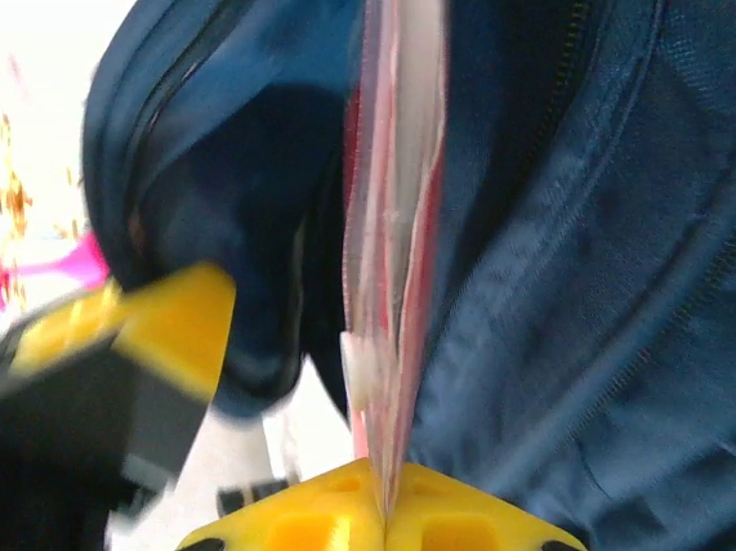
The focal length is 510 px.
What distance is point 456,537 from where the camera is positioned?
70mm

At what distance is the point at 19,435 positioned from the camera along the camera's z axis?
0.14 meters

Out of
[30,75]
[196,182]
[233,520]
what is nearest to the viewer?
[233,520]

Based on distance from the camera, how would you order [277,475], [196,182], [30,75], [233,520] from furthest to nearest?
[277,475] → [30,75] → [196,182] → [233,520]

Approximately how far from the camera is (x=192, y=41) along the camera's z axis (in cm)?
12.5

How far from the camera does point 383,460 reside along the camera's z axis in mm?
77

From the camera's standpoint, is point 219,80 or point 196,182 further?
point 196,182

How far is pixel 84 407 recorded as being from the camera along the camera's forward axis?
0.473ft

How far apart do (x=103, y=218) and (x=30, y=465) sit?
7.4cm

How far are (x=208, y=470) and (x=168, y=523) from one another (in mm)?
93

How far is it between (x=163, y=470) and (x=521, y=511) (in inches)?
5.07

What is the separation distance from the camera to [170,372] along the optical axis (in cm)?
15.0

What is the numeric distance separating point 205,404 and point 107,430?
2.8 cm

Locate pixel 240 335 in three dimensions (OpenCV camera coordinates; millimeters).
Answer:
(-48, 23, 192)

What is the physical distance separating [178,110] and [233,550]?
0.11 m

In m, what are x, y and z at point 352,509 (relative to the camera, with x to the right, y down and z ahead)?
(-0.002, 0.033, 0.070)

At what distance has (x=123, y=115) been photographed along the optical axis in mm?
134

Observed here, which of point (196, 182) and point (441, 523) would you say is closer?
point (441, 523)

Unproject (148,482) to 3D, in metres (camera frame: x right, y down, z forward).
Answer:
(-0.070, 0.067, 0.162)

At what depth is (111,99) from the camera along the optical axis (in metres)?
0.13

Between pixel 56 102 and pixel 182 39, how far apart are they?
24.10 inches

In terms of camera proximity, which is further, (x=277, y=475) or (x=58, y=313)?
(x=277, y=475)

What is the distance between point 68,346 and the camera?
0.481 feet
